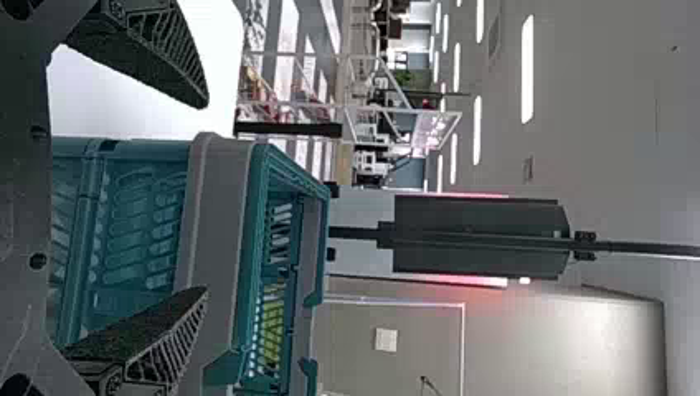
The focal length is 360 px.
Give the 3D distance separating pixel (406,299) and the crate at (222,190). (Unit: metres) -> 2.08 meters
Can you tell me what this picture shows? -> It's a sideways view from a gripper camera in a large indoor space, with dark ribbed gripper fingers near teal and grey plastic crates, a dark panel on a pole, and a ceiling with strip lights.
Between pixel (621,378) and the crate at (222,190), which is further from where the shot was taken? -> Pixel (621,378)
